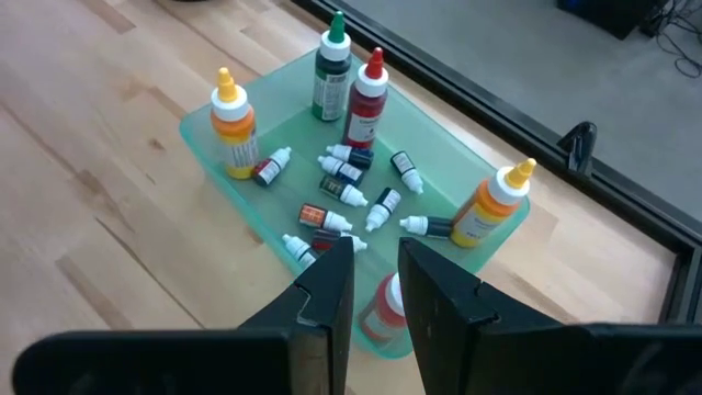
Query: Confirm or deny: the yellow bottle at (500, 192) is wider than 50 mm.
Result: No
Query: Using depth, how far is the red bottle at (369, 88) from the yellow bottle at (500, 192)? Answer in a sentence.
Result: The distance from the red bottle at (369, 88) to the yellow bottle at (500, 192) is 139 mm.
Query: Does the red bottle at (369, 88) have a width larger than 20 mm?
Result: Yes
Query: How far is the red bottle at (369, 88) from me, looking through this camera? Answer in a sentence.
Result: Along the camera's viewing axis, the red bottle at (369, 88) is 307 mm out.
